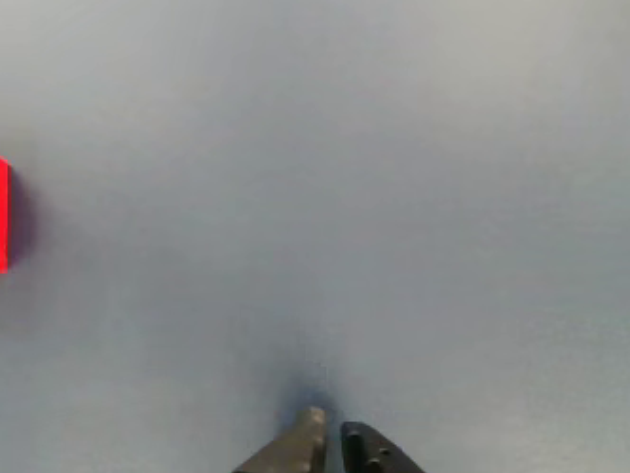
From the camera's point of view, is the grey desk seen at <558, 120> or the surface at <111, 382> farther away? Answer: grey desk seen at <558, 120>
